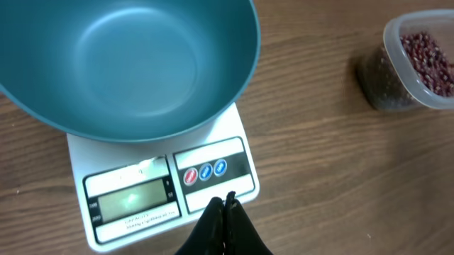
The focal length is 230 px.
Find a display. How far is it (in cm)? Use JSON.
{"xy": [136, 198], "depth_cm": 19.1}
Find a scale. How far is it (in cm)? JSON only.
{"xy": [149, 184], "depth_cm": 19.5}
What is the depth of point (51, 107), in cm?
13.8
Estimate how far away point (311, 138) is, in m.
0.272
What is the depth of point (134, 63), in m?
0.200
